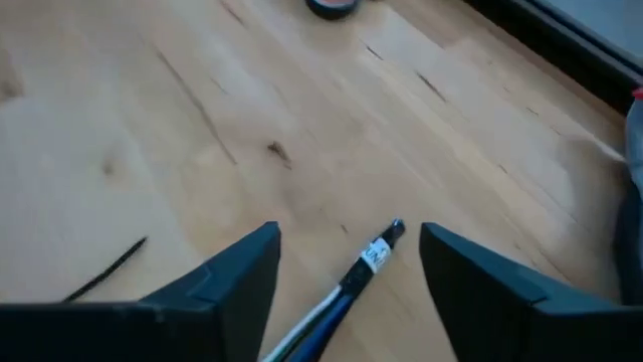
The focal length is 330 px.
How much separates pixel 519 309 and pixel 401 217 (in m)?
0.125

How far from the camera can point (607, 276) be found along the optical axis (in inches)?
6.79

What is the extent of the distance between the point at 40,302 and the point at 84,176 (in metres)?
0.071

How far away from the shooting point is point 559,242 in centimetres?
18.0

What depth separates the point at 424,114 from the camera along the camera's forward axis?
0.217 metres

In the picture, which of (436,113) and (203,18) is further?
(203,18)

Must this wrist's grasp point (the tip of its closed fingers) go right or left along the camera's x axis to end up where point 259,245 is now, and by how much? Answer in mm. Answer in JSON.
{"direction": "left", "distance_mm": 27}

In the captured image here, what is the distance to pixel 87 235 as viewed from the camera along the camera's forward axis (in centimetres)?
17.9

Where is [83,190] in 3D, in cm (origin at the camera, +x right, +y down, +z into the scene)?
(-14.1, 0.5, 19.1)

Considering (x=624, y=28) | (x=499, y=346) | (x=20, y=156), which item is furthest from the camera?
(x=624, y=28)

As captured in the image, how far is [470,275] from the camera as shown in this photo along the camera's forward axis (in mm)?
76

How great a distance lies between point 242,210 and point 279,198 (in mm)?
22

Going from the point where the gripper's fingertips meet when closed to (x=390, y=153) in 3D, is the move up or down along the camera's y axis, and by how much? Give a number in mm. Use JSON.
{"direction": "up", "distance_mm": 36}

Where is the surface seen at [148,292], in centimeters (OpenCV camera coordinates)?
(-9.0, 5.6, 16.7)

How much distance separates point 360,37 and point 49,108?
0.726 feet

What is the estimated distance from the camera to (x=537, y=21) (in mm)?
239

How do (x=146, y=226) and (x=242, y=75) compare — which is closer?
(x=146, y=226)

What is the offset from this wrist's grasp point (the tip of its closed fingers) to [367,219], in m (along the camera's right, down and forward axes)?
(0.014, 0.003, 0.076)

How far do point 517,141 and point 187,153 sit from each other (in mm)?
209

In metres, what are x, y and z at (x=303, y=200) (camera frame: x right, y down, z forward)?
(-0.011, 0.011, 0.190)

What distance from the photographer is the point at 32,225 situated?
0.595ft

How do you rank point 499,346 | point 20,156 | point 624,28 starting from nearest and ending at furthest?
1. point 499,346
2. point 20,156
3. point 624,28

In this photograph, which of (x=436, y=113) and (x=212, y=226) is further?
(x=436, y=113)

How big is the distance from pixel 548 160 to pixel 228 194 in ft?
0.645

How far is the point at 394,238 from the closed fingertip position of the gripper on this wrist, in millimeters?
73

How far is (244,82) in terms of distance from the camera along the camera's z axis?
228 millimetres

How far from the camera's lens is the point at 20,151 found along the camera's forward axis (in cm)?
20.2
